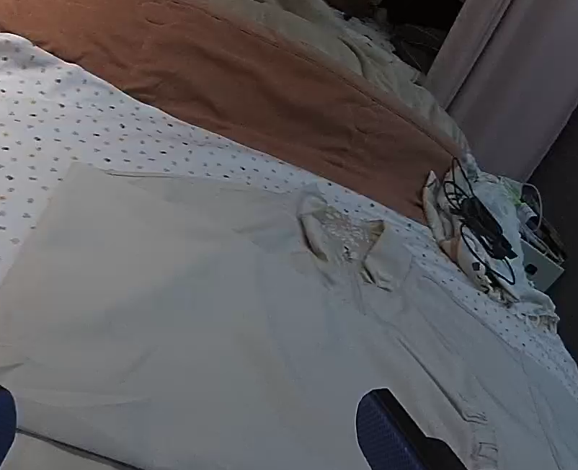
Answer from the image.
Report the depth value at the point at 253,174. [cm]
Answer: Its depth is about 57.3 centimetres.
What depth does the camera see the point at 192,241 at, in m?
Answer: Approximately 0.380 metres.
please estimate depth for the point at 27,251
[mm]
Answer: 278 millimetres.
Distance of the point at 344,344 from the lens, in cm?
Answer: 38.7 centimetres or so.
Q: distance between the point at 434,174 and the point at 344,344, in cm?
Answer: Straight line: 58.7 centimetres.
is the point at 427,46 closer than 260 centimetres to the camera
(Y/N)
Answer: Y
